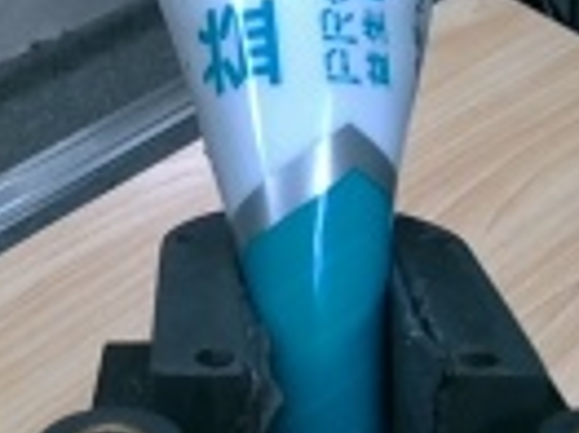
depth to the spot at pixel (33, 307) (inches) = 16.3
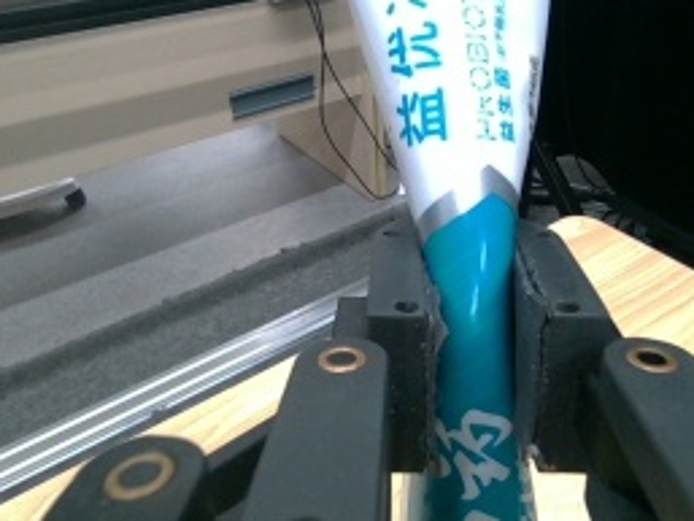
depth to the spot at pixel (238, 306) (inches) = 55.2
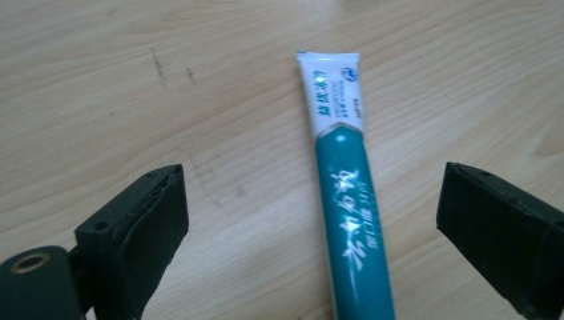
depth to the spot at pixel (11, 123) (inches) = 8.3
